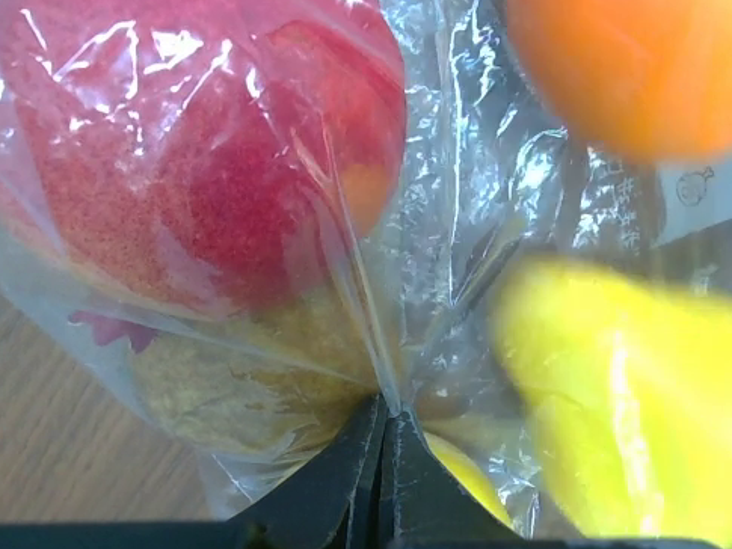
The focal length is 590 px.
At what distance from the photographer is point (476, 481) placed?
0.14 metres

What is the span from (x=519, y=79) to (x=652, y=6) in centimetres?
4.5

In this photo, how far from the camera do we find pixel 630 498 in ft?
0.43

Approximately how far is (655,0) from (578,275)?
60 mm

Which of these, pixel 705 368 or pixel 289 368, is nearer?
pixel 705 368

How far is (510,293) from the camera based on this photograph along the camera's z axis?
0.15 m

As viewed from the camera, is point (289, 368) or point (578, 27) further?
point (289, 368)

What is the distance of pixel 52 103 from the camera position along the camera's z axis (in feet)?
0.38

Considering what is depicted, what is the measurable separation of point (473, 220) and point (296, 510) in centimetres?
10.2

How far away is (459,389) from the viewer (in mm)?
163

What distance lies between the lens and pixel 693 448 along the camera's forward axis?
12.7cm

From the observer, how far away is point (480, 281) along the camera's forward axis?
0.16 meters

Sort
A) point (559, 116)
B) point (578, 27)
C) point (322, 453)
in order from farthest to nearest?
point (559, 116)
point (578, 27)
point (322, 453)

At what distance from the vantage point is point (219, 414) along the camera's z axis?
159mm

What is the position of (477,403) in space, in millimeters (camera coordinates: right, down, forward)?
(31, 36, 161)

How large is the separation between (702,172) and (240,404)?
0.14 metres

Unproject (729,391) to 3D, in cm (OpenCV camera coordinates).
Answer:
(8.4, 2.7, 12.7)
